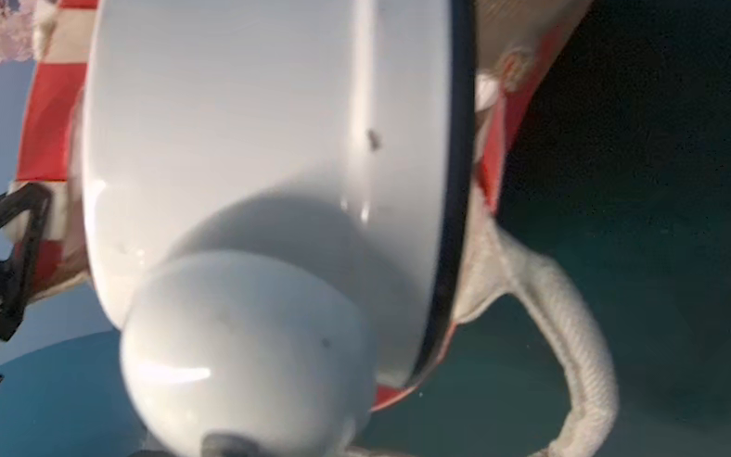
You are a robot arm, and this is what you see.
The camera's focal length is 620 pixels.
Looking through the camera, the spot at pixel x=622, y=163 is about 37.4 centimeters away.
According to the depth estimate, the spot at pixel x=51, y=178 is 33.3 centimeters from the camera.
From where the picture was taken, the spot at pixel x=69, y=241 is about 35.1 centimeters away.
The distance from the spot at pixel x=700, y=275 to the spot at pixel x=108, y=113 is 32.4 centimeters.
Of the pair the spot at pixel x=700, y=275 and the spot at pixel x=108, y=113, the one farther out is the spot at pixel x=700, y=275.
